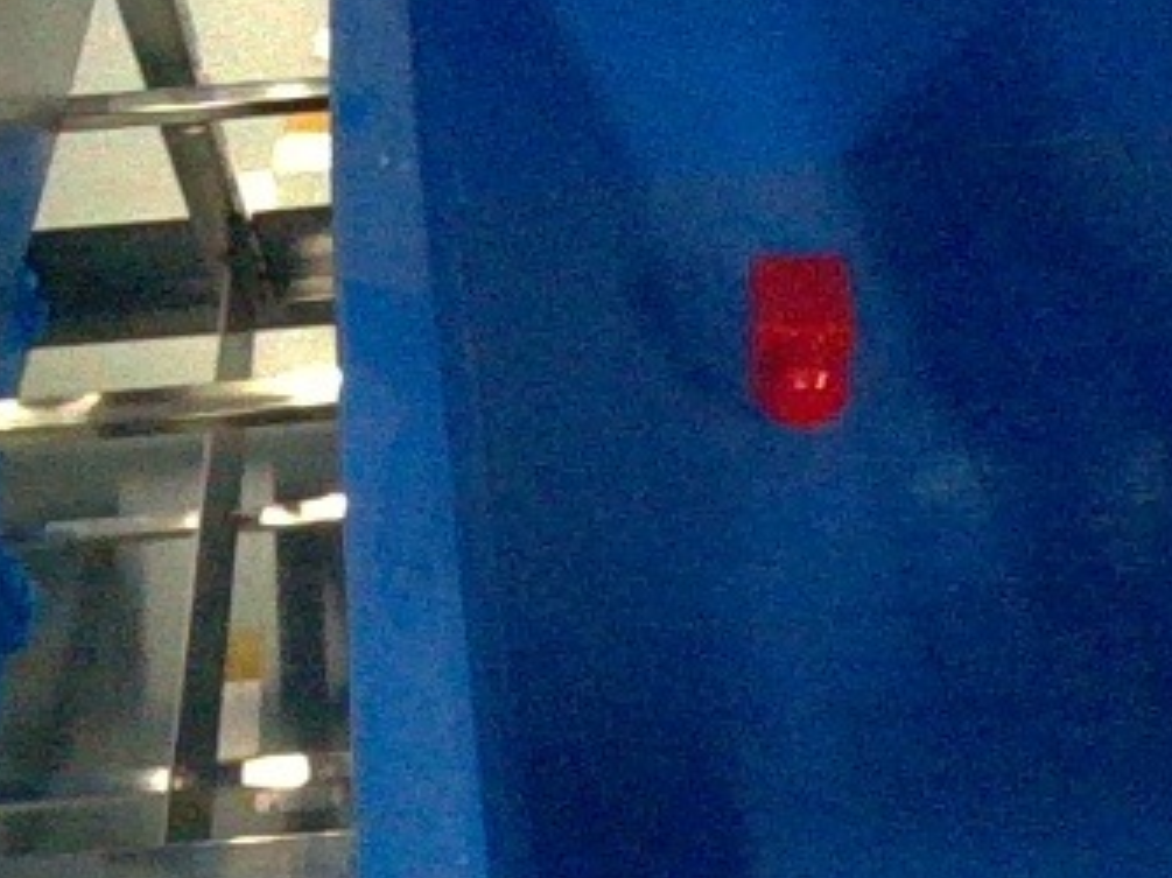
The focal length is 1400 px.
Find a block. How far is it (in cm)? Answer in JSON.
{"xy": [799, 344], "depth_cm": 45.3}
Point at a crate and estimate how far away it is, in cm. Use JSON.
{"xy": [442, 827], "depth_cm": 19.3}
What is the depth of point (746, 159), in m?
0.544
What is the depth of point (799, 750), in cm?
39.3
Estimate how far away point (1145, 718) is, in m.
0.396
